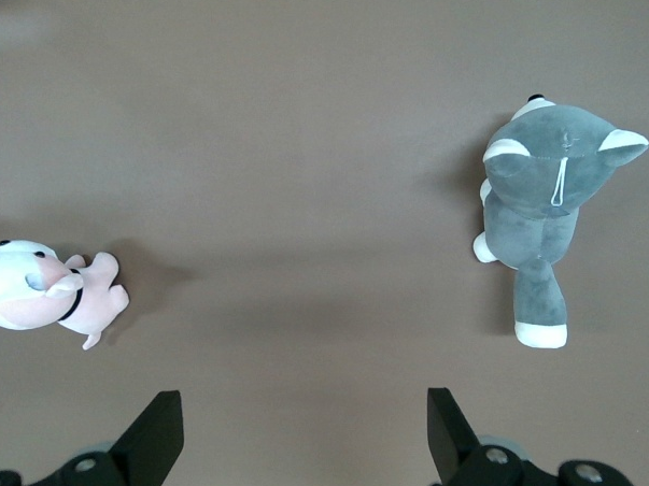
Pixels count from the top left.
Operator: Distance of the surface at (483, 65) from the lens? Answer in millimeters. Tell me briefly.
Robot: The estimated depth of the surface at (483, 65) from the camera is 521 mm.
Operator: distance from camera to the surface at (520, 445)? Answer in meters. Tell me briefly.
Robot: From the viewpoint of this photo, the surface at (520, 445) is 0.577 m away.
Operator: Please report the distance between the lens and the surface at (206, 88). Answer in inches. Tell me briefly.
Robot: The camera sees the surface at (206, 88) at a depth of 23.2 in.
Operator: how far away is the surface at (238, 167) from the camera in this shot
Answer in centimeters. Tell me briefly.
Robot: The surface at (238, 167) appears at a camera distance of 59.5 cm.
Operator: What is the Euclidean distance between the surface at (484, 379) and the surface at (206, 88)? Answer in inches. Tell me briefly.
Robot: The surface at (484, 379) and the surface at (206, 88) are 22.3 in apart.
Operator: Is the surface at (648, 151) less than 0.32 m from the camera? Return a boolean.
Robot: false
